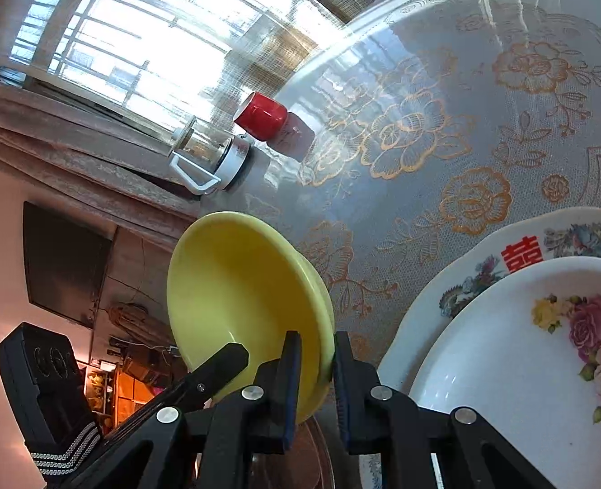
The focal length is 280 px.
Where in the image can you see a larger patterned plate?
(561, 235)

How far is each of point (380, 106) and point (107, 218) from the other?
1.200 meters

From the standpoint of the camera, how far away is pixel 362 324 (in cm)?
20.2

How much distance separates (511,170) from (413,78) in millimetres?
194

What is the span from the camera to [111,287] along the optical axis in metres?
1.464

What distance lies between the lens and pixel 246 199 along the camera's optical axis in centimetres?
50.3

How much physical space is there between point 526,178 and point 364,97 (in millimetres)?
260

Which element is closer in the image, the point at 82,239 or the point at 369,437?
the point at 369,437

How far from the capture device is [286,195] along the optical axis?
385mm

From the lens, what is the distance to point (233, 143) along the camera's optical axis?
0.571 metres

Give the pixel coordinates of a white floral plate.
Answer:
[549, 392]

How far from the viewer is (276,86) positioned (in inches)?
36.38

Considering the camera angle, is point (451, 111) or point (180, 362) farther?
point (180, 362)

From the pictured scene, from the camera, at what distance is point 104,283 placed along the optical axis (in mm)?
1432

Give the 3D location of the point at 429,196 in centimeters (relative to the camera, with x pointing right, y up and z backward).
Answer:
(10.0, 3.9, -20.0)

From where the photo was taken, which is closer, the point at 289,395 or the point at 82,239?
the point at 289,395

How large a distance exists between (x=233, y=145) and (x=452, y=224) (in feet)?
1.682

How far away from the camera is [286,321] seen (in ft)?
0.466

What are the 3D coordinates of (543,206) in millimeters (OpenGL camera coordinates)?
(150, 28, -123)
